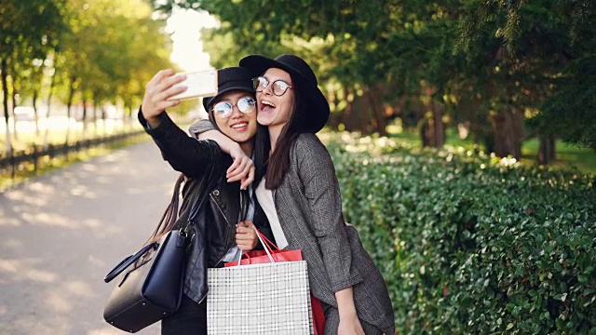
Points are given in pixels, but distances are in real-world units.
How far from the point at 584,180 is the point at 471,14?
12.2ft

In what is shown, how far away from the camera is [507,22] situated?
153 inches

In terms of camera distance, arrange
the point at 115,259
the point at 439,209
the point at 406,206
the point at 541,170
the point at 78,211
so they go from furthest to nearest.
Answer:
the point at 78,211 → the point at 115,259 → the point at 541,170 → the point at 406,206 → the point at 439,209

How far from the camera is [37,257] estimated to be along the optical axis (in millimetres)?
11188

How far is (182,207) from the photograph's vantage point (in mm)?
3383

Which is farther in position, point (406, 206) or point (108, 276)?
point (406, 206)

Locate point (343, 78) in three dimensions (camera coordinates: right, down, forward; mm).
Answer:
(553, -1089, 10258)

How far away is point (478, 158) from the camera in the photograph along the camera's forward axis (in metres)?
10.6

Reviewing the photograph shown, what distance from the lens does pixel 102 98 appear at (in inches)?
1699

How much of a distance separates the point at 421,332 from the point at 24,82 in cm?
2434

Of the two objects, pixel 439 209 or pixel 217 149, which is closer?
pixel 217 149

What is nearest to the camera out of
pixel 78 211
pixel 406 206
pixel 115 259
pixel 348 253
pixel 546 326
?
pixel 348 253

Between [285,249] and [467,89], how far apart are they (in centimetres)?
467

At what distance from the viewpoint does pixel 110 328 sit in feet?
25.3

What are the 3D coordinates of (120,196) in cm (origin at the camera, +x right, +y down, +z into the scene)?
(-410, 68, 1934)

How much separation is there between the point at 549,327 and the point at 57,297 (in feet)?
20.4

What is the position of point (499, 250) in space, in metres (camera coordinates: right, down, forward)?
(1.09, 0.45, 4.53)

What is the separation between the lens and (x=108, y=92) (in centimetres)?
4303

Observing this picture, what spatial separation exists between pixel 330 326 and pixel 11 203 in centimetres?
1524

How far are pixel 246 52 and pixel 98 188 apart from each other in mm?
11117

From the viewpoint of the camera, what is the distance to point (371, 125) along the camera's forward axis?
1158 inches

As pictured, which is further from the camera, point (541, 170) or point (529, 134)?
point (541, 170)

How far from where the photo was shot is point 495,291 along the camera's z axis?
471 cm
